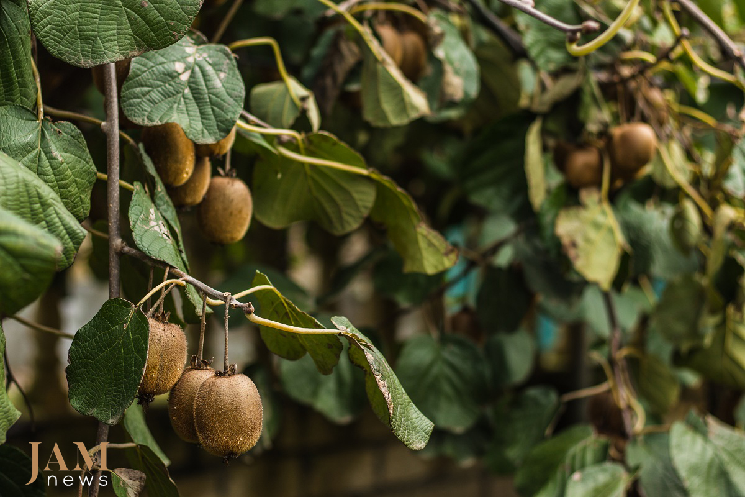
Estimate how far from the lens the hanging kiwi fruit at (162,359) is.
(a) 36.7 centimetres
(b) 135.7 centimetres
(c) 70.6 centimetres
(c) 70.6 centimetres
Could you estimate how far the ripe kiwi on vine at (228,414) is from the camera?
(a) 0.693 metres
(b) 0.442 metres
(a) 0.693 metres
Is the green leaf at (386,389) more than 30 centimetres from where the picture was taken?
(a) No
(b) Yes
(b) Yes
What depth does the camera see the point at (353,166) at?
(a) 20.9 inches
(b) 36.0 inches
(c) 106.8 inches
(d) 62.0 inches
(b) 36.0 inches
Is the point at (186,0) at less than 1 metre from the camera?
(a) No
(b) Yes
(b) Yes
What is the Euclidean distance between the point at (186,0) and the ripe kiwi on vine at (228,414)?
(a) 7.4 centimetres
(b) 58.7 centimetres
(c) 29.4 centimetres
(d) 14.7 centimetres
(c) 29.4 centimetres
